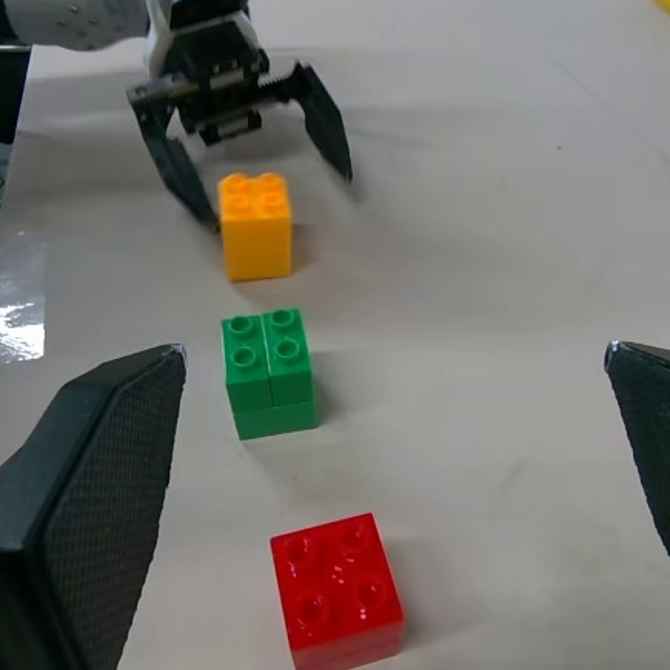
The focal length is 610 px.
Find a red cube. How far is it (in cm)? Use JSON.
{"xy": [336, 578], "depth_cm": 16.5}
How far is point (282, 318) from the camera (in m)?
0.229
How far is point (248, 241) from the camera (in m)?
0.279
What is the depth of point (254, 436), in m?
0.233
